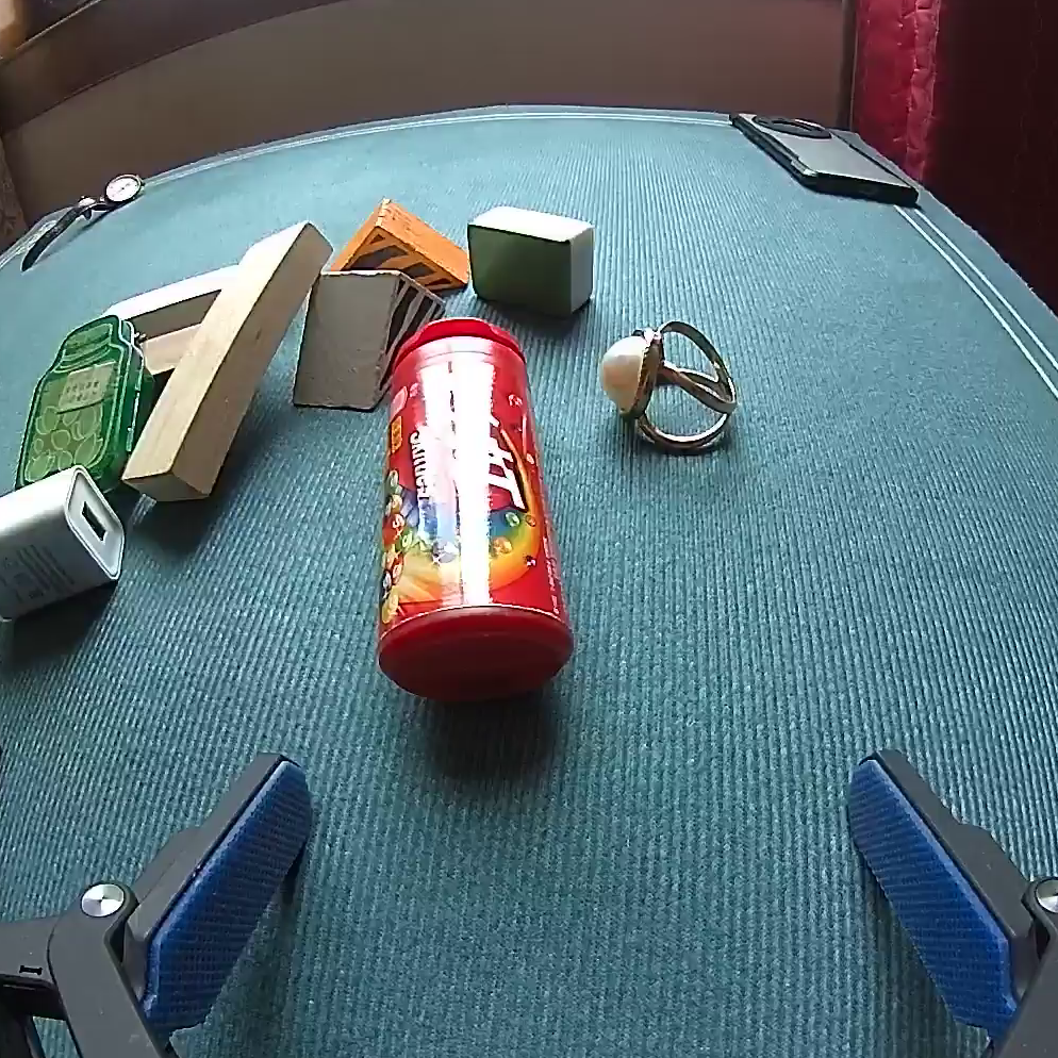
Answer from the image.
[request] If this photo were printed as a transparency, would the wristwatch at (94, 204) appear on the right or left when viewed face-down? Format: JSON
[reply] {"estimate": "right"}
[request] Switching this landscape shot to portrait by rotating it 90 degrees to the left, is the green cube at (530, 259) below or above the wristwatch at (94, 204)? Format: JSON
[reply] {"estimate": "above"}
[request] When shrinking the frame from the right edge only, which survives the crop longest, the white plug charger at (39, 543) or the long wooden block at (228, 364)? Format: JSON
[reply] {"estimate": "the white plug charger"}
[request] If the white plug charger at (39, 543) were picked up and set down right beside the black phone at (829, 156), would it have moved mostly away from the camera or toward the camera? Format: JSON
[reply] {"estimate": "away from the camera"}
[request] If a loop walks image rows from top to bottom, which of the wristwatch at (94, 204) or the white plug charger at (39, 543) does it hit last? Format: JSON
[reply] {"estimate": "the white plug charger"}
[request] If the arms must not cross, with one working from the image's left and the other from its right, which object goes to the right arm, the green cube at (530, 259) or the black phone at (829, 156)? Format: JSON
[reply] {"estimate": "the black phone"}
